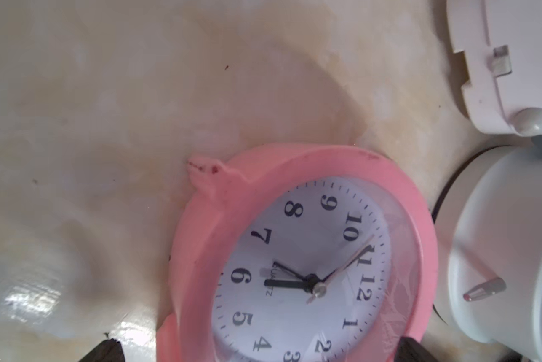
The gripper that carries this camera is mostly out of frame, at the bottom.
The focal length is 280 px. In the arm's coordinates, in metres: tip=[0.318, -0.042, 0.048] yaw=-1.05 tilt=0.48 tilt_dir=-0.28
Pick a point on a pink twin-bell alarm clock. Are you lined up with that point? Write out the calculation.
Pink twin-bell alarm clock: at (301, 287)
Spot straight below the gripper: (226, 305)
Gap right in the picture: about 0.020 m
Gap up in the picture: about 0.019 m
Picture right, in the arm's axes = (cos(yaw), sin(yaw)) = (cos(-1.05), sin(-1.05)) = (0.498, -0.867)
Picture up, in the arm's axes = (-sin(yaw), cos(yaw)) = (0.867, 0.498)
Move = gap right * picture right + gap up * picture up = 0.020 * (0.498, -0.867) + 0.019 * (0.867, 0.498) = (0.026, -0.008) m
Goal = tip + move = (0.318, -0.042) + (0.026, -0.008) = (0.344, -0.050) m
Distance to move = sqrt(0.026^2 + (-0.008)^2) = 0.027 m
Lined up (within 0.02 m)? 0.027 >= 0.02, so no
